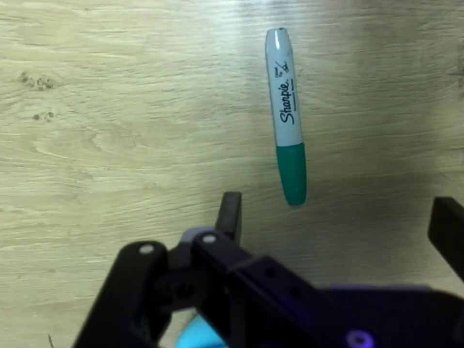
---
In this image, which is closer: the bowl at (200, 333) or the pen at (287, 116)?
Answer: the pen
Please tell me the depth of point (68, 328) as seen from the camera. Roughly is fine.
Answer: 37 centimetres
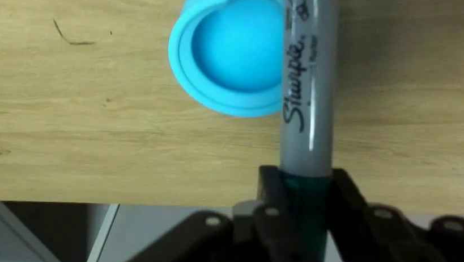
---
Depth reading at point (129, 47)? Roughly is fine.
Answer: 39 centimetres
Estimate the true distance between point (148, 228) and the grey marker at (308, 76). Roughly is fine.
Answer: 106 centimetres
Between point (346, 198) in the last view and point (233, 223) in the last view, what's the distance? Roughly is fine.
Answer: 4 centimetres
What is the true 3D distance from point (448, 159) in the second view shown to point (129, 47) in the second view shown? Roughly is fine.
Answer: 33 centimetres
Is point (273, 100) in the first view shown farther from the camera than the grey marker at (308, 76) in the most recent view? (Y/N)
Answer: Y
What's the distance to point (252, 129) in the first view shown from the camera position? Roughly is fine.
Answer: 29 centimetres
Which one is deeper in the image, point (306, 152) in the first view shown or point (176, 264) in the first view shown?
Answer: point (306, 152) in the first view shown
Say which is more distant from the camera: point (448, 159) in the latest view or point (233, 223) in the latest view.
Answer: point (448, 159) in the latest view
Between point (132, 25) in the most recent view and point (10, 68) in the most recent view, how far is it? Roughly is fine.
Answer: 15 centimetres
